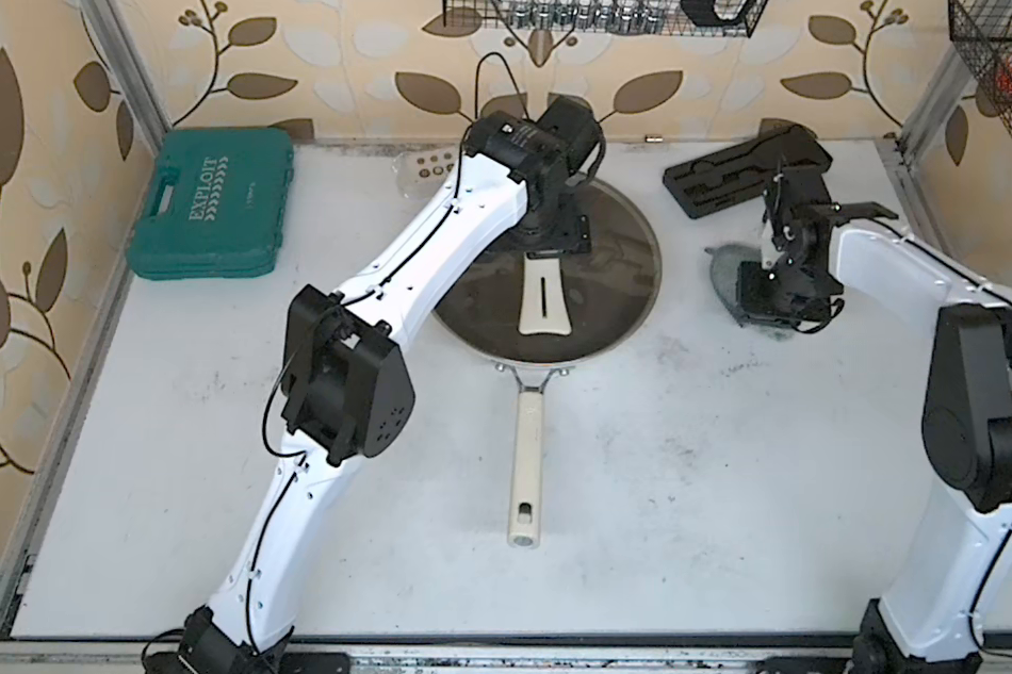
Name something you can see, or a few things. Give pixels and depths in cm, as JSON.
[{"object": "glass pot lid cream handle", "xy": [532, 309], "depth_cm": 87.0}, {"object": "cream frying pan dark interior", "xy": [529, 365], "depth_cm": 91.0}, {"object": "green plastic tool case", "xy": [222, 198], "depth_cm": 109.2}]
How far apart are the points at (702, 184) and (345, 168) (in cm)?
54.3
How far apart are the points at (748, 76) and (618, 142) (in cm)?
21.6
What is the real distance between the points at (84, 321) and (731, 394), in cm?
86.2
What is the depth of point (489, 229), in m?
0.65
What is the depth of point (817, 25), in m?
1.10
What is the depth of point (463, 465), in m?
0.90
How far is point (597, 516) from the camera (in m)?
0.87
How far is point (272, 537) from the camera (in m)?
0.63
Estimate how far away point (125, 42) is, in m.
1.10
